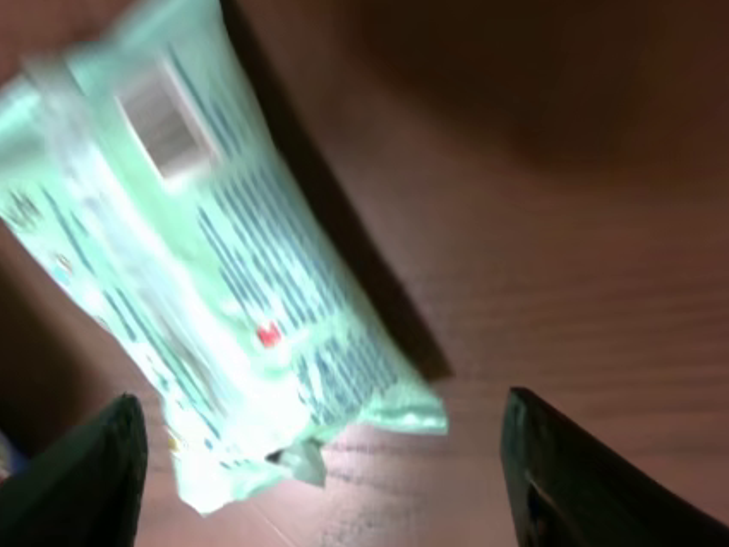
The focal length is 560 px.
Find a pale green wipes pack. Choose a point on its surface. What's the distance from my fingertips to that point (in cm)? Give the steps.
Where the fingertips would meet: pixel (312, 442), depth ≈ 9.5 cm
Pale green wipes pack: pixel (115, 153), depth ≈ 14.0 cm
Forward = object depth - fingertip depth = 14.0 - 9.5 = 4.5 cm
Right of the fingertips ≈ -5.0 cm
Down from the fingertips ≈ -5.6 cm
Distance = sqrt(forward^2 + right^2 + down^2) = sqrt(4.5^2 + (-5.0)^2 + (-5.6)^2) = 8.8 cm
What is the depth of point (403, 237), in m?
0.16
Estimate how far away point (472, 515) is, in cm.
18.1
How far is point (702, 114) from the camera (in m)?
0.14
